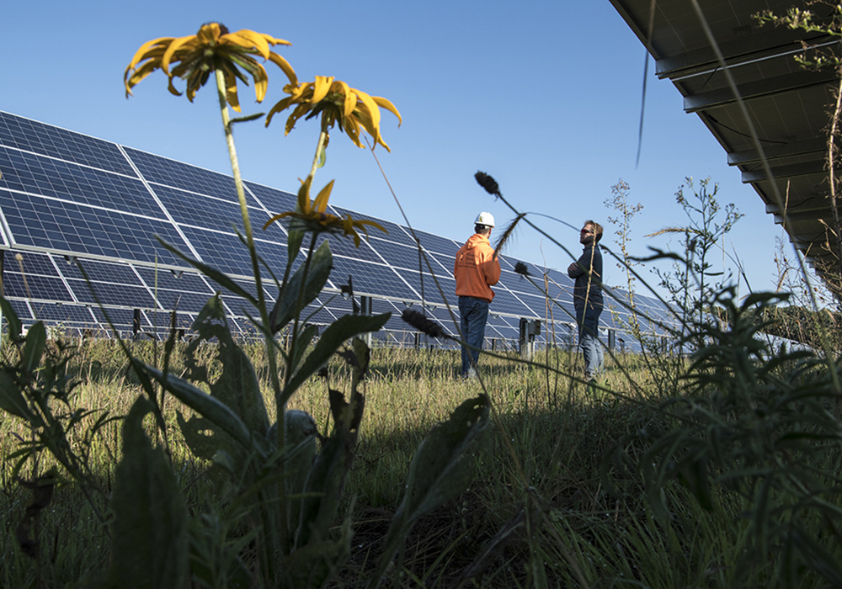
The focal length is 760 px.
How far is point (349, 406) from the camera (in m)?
0.441
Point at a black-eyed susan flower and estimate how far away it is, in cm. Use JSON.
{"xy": [209, 60], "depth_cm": 39.8}
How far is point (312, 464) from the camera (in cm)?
45.8
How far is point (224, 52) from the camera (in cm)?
39.8
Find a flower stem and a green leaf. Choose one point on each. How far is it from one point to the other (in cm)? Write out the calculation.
Flower stem: pixel (259, 294), depth ≈ 39.7 cm
Green leaf: pixel (331, 469), depth ≈ 43.9 cm
Offset across the image ≈ 10.6 cm
Depth offset = 43.9 - 39.7 = 4.2 cm
Distance = √(offset across the image² + depth offset²) = √(10.6² + 4.2²) = 11.4 cm
